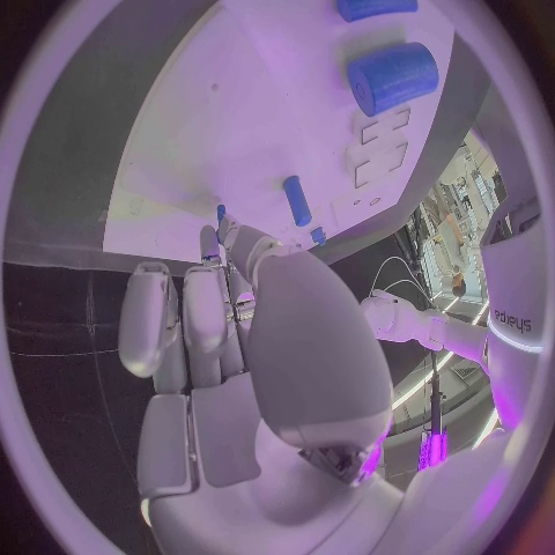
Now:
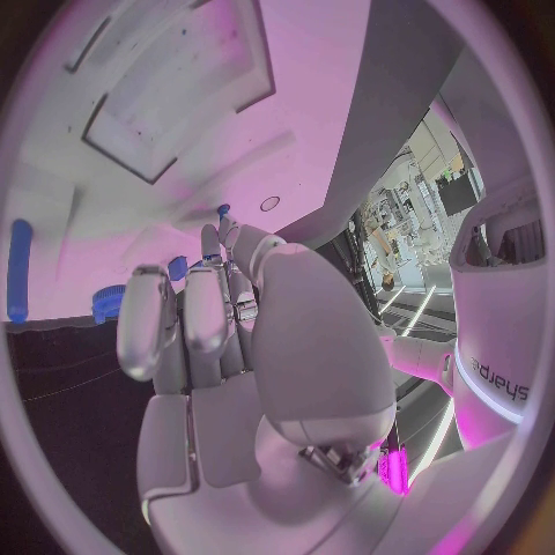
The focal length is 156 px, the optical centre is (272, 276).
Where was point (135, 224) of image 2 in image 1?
[318, 203]
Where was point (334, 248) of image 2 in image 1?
[396, 241]
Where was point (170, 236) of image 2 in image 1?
[325, 213]
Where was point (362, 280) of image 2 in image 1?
[420, 272]
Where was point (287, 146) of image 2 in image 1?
[389, 175]
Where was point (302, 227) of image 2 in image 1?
[380, 218]
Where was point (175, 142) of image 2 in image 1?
[369, 177]
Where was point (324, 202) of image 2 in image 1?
[397, 202]
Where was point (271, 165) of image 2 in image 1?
[381, 183]
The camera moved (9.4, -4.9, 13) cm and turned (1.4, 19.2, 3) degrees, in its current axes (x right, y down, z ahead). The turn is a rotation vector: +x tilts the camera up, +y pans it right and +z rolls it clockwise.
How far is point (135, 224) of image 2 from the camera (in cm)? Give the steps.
In image 1: (318, 203)
Lens distortion: too large to triangulate
Depth ≈ 9.0 cm
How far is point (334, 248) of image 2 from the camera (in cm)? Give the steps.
In image 1: (396, 241)
Lens distortion: too large to triangulate
Depth ≈ 68.7 cm
